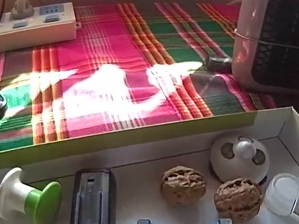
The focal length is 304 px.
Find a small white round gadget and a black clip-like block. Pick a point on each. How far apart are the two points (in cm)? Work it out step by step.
Small white round gadget: at (240, 157), depth ≈ 21.4 cm
Black clip-like block: at (91, 210), depth ≈ 16.4 cm
Difference in the image plane ≈ 9.7 cm
Depth difference = 21.4 - 16.4 = 5.0 cm
Total distance = √(difference in the image plane² + depth difference²) = √(9.7² + 5.0²) = 10.9 cm
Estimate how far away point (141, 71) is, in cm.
30.9
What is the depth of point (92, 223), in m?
0.16
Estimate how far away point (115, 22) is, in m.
0.39
